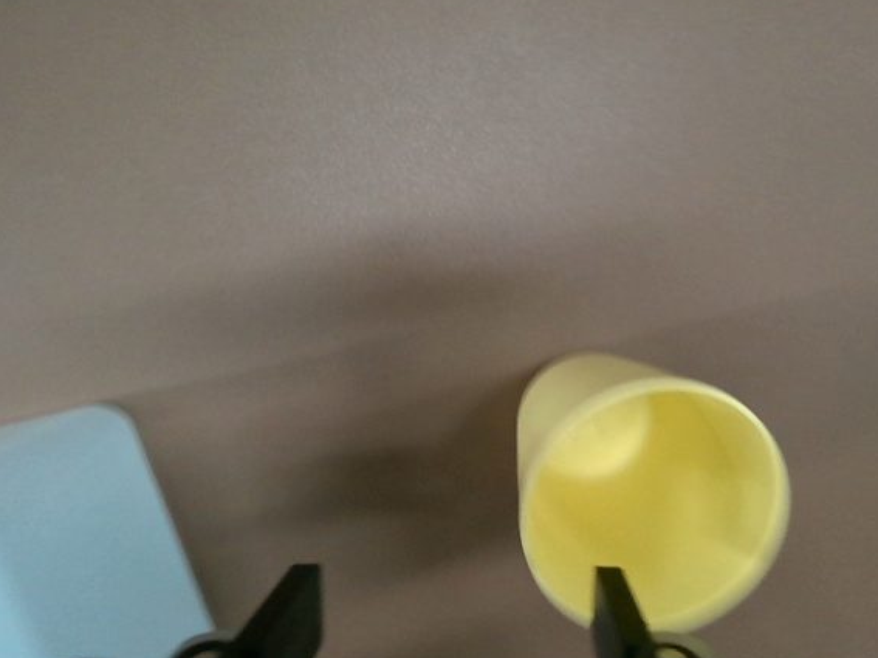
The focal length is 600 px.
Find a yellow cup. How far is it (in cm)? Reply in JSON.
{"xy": [651, 477], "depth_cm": 23.6}
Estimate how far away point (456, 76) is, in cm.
21.4
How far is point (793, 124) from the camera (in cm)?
22.9
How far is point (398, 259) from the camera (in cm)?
22.9
